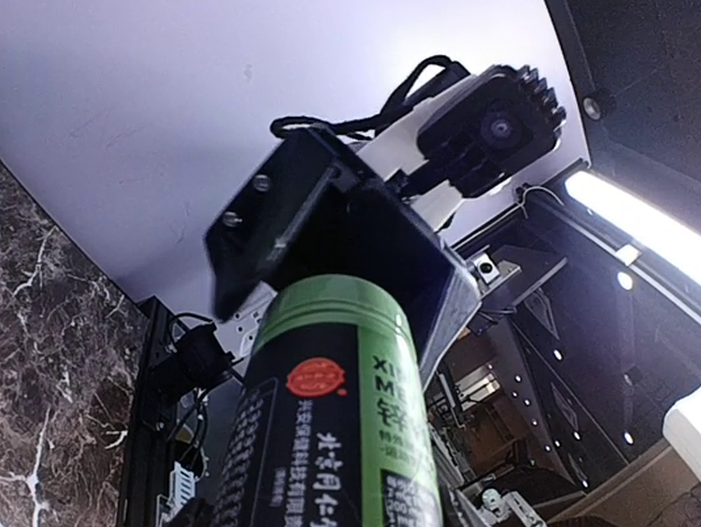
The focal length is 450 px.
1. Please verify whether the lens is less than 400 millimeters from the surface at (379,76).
Nope
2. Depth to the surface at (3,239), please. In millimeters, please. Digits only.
472
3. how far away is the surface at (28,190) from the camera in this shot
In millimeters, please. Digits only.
637
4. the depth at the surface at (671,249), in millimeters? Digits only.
541
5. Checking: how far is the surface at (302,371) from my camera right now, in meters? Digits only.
0.096
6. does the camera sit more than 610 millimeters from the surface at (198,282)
Yep
